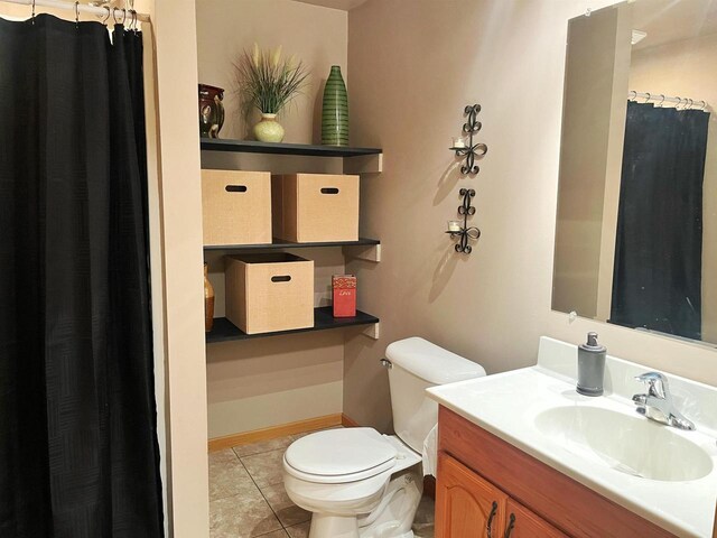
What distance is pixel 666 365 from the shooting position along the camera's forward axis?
153 centimetres

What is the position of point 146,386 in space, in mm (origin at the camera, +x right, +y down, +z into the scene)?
(-691, 381, 1718)

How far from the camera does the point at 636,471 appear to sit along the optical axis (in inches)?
57.1

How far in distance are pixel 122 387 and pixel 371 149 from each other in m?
1.70

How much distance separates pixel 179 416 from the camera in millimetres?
1808

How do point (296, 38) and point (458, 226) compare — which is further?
point (296, 38)

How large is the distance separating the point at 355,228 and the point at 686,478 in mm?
1897

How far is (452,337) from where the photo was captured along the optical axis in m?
2.36

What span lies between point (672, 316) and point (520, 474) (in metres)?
0.65

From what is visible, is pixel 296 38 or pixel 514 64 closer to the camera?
pixel 514 64

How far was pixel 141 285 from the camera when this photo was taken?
1.70 m

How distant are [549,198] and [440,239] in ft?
2.05

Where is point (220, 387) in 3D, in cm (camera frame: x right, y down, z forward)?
(-78, 67, 299)

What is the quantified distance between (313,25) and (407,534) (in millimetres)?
2648

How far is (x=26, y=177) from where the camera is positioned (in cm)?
161

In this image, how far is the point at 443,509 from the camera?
166cm

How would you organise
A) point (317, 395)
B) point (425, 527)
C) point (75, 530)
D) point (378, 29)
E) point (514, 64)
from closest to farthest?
point (75, 530)
point (514, 64)
point (425, 527)
point (378, 29)
point (317, 395)

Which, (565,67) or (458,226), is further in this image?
(458,226)

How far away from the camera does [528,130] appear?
1.94m

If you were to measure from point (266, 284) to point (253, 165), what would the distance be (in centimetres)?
72

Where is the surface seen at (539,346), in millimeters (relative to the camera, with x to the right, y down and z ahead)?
(647, 279, 1888)

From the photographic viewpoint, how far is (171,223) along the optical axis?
5.69 ft

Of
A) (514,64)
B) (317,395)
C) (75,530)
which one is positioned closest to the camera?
(75,530)
